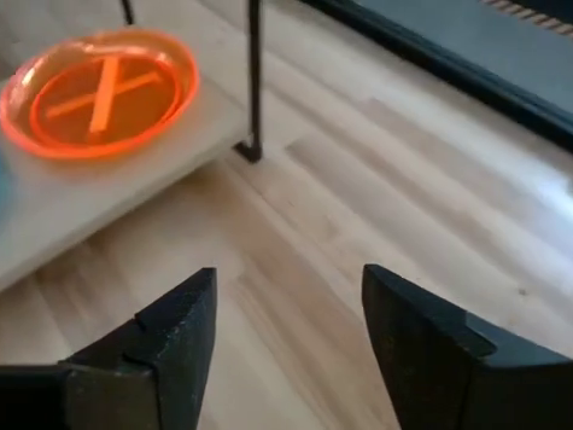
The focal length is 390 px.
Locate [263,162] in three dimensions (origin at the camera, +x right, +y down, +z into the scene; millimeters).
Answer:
(-21, -46, 345)

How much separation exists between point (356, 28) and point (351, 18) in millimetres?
13

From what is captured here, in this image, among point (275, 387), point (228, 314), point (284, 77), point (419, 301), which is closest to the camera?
point (419, 301)

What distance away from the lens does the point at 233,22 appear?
1.547 ft

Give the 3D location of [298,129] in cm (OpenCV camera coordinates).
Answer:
(1.0, -7.9, 36.9)

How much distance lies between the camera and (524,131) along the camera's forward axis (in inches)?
14.66

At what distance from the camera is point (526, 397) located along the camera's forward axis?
0.05 meters

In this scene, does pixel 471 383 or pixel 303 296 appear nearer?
pixel 471 383

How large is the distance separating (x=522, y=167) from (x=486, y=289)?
0.13 metres

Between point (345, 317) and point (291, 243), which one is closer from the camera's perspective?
point (345, 317)

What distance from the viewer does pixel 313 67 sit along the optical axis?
423 mm

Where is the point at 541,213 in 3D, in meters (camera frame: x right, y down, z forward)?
(0.196, -0.001, 0.321)

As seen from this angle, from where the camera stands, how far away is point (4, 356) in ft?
0.79

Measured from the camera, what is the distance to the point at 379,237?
30.5cm

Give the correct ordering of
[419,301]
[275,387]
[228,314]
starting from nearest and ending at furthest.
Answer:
[419,301] < [275,387] < [228,314]

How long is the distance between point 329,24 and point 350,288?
1.096 feet

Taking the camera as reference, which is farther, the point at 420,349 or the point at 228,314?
the point at 228,314

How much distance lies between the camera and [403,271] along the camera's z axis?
28.9 centimetres

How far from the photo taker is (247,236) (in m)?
0.30

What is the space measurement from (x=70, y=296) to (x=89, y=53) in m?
0.22

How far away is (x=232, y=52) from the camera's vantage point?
1.436 feet

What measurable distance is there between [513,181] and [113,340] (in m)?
0.35

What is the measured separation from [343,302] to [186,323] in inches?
8.38
